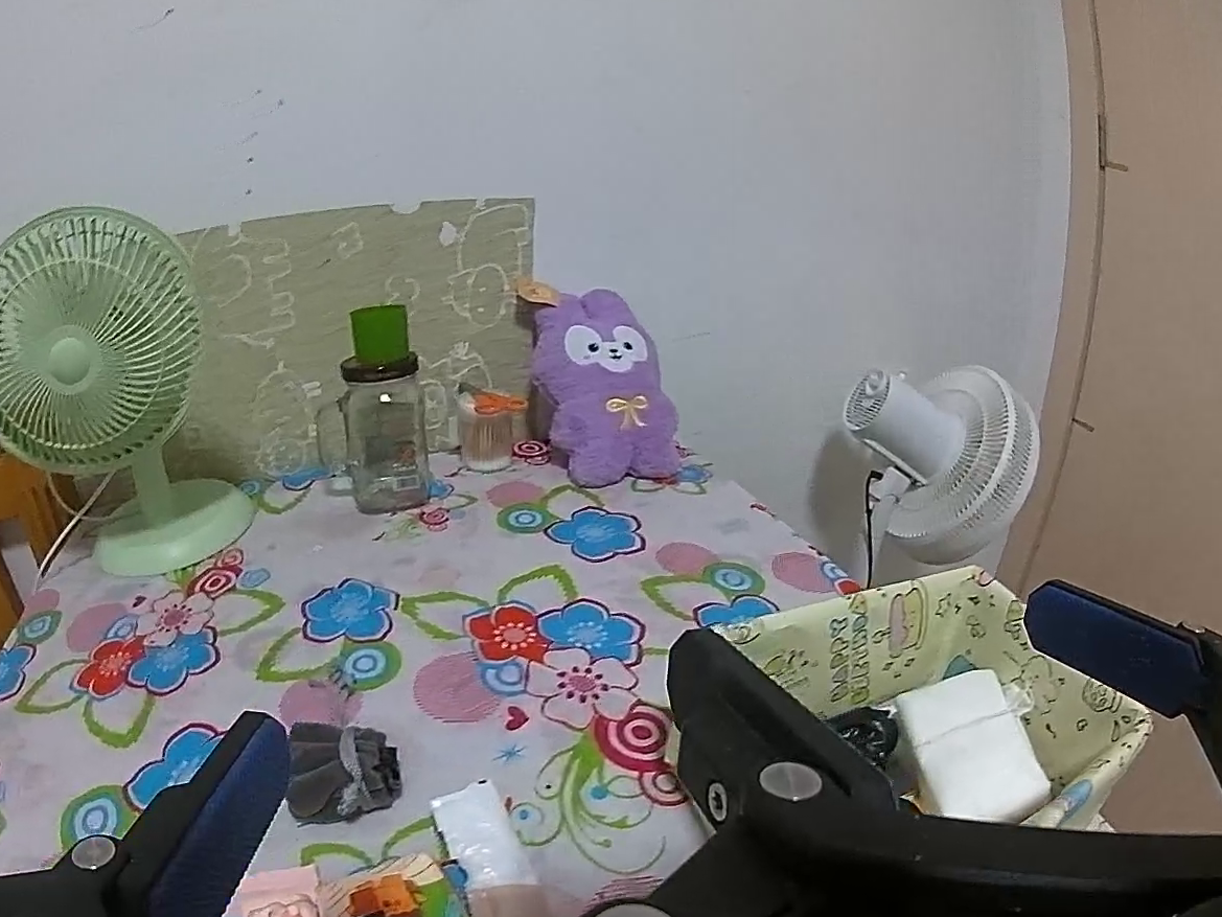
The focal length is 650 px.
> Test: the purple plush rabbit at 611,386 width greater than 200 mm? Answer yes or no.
No.
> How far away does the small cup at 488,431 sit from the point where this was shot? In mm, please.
654
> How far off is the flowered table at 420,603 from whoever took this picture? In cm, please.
46.7
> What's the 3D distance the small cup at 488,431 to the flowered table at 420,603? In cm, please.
24.8
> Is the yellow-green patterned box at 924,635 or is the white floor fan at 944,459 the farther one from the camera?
white floor fan
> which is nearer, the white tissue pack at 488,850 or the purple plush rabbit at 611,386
white tissue pack
